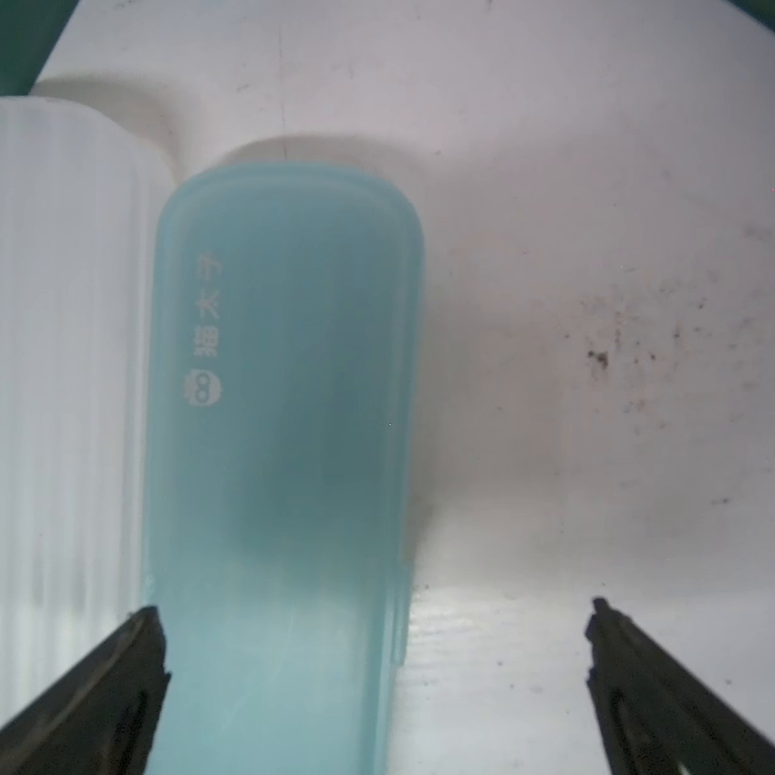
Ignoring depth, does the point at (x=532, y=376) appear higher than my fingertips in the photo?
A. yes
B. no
A.
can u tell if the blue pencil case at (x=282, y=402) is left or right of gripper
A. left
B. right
A.
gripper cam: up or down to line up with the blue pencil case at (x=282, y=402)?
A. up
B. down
A.
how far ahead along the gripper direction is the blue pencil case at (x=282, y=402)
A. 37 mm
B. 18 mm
A.
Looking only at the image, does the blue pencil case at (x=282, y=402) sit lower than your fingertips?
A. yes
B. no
B.
